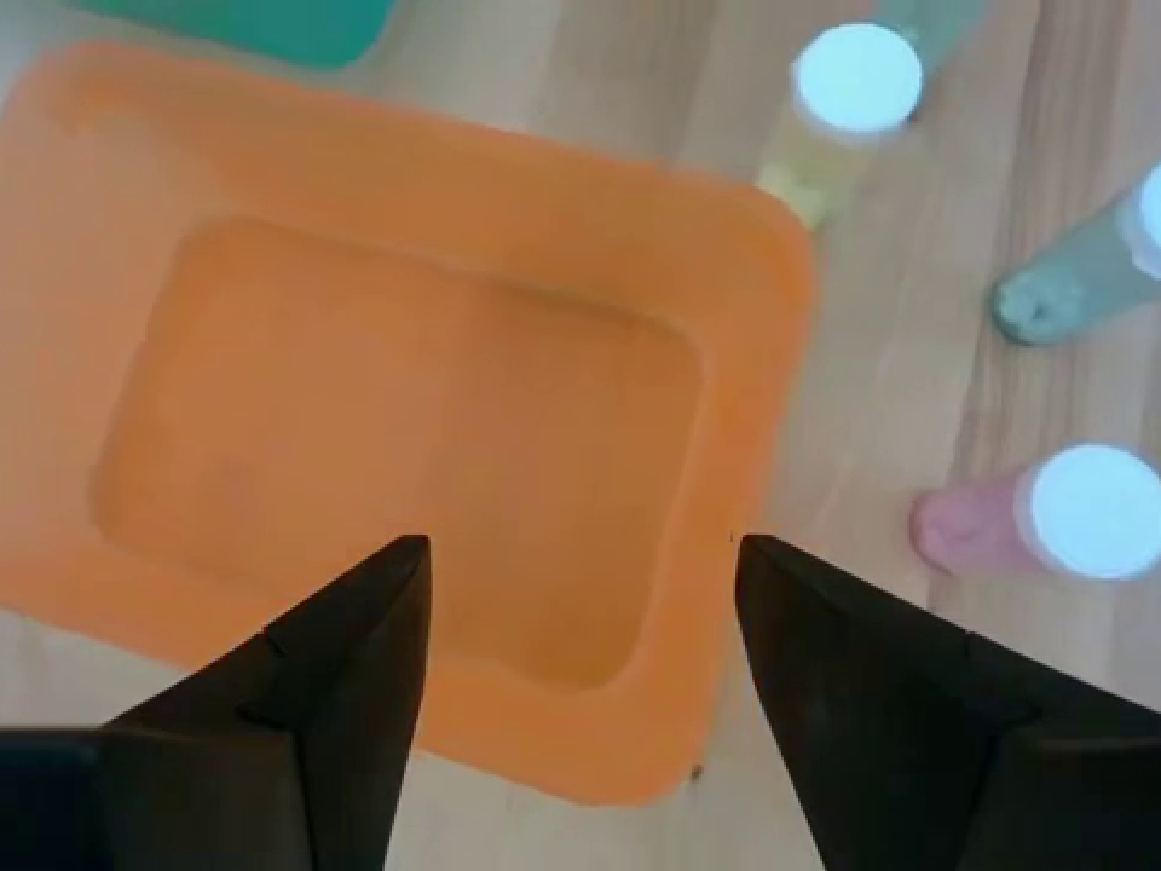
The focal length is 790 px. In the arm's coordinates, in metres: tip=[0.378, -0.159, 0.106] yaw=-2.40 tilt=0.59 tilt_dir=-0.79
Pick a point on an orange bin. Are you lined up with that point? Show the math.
Orange bin: pixel (325, 322)
Where the gripper would land: (557, 606)
Error right in the picture ~ -0.067 m
Error up in the picture ~ 0.083 m
Picture right, in the arm's axes = (cos(yaw), sin(yaw)) = (cos(-2.40), sin(-2.40)) = (-0.737, -0.675)
Picture up, in the arm's axes = (-sin(yaw), cos(yaw)) = (0.675, -0.737)
Move = error right * picture right + error up * picture up = -0.067 * (-0.737, -0.675) + 0.083 * (0.675, -0.737) = (0.105, -0.016) m
Target = tip + move = (0.378, -0.159) + (0.105, -0.016) = (0.483, -0.175) m
Length of the move = sqrt(0.105**2 + (-0.016)**2) = 0.106 m
Lined up (within 0.02 m)? 0.106 >= 0.02, so no
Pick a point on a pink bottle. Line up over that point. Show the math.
Pink bottle: pixel (1067, 518)
Where the gripper would land: (557, 606)
Error right in the picture ~ 0.099 m
Error up in the picture ~ 0.014 m
Picture right, in the arm's axes = (cos(yaw), sin(yaw)) = (cos(-2.40), sin(-2.40)) = (-0.737, -0.675)
Picture up, in the arm's axes = (-sin(yaw), cos(yaw)) = (0.675, -0.737)
Move = error right * picture right + error up * picture up = 0.099 * (-0.737, -0.675) + 0.014 * (0.675, -0.737) = (-0.064, -0.077) m
Target = tip + move = (0.378, -0.159) + (-0.064, -0.077) = (0.314, -0.236) m
Length of the move = sqrt((-0.064)**2 + (-0.077)**2) = 0.100 m
Lined up before the move (within 0.02 m)? 0.100 >= 0.02, so no
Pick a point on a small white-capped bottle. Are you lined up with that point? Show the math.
Small white-capped bottle: pixel (857, 76)
Where the gripper would land: (557, 606)
Error right in the picture ~ 0.066 m
Error up in the picture ~ 0.110 m
Picture right, in the arm's axes = (cos(yaw), sin(yaw)) = (cos(-2.40), sin(-2.40)) = (-0.737, -0.675)
Picture up, in the arm's axes = (-sin(yaw), cos(yaw)) = (0.675, -0.737)
Move = error right * picture right + error up * picture up = 0.066 * (-0.737, -0.675) + 0.110 * (0.675, -0.737) = (0.026, -0.126) m
Target = tip + move = (0.378, -0.159) + (0.026, -0.126) = (0.404, -0.285) m
Length of the move = sqrt(0.026**2 + (-0.126)**2) = 0.129 m
Lined up (within 0.02 m)? 0.129 >= 0.02, so no
